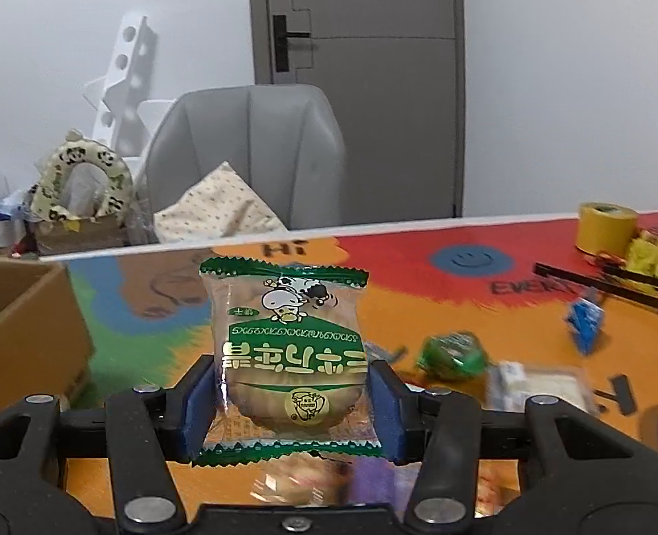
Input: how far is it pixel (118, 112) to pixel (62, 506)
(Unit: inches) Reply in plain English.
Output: Between pixel (118, 112) and pixel (62, 506), the distance is 77.7 in.
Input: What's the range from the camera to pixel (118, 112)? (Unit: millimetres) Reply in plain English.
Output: From the lens, pixel (118, 112) is about 1746 mm away.
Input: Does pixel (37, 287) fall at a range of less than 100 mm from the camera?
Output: Nope.
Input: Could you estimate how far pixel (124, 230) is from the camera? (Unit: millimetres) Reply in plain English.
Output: Pixel (124, 230) is at a depth of 1749 mm.
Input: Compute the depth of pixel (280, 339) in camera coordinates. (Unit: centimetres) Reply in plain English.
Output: In camera coordinates, pixel (280, 339) has a depth of 13.6 cm.
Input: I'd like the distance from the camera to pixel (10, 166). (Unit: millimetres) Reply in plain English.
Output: Relative to the camera, pixel (10, 166) sits at a depth of 1863 mm.
